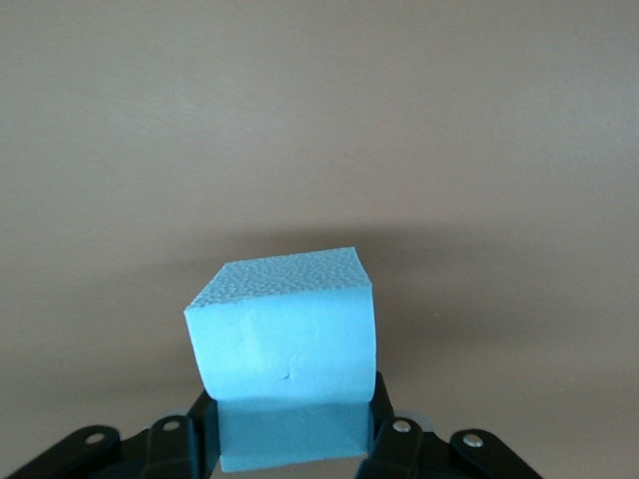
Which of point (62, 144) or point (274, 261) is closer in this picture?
point (274, 261)

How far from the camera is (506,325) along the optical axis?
0.285m

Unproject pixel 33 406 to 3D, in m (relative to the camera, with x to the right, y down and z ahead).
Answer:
(-0.196, 0.110, 0.260)

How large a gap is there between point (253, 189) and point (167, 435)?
0.544 ft

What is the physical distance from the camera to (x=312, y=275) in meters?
0.143

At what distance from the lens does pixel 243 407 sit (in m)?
0.128

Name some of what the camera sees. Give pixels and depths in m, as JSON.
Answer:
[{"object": "blue block", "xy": [285, 364], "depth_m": 0.126}]

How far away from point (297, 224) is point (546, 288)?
0.189 metres

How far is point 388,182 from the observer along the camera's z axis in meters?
0.255

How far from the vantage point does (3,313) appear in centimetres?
24.7

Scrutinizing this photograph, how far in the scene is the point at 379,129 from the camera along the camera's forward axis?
248 mm

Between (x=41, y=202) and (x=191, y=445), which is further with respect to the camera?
(x=41, y=202)

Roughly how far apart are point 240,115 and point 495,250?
7.72 inches

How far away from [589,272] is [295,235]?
0.718ft

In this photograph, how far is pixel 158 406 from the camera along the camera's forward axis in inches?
10.64

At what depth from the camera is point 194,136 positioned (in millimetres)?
239

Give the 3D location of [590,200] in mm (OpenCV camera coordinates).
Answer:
(190, -31, 273)

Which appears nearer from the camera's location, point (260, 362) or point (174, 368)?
point (260, 362)
